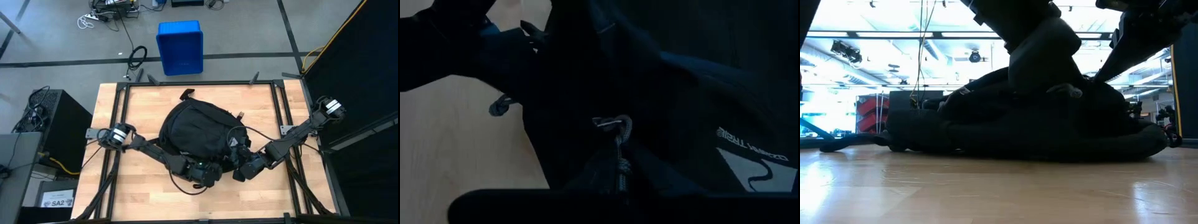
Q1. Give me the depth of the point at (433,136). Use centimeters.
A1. 21

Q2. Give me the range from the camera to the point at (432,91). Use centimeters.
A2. 23

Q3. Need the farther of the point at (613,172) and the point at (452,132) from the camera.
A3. point at (452,132)

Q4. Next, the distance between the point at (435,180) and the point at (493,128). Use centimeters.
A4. 7

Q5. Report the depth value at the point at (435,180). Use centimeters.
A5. 19

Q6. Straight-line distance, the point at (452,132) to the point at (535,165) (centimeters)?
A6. 10

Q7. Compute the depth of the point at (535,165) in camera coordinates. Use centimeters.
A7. 20

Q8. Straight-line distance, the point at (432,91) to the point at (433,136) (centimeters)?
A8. 6

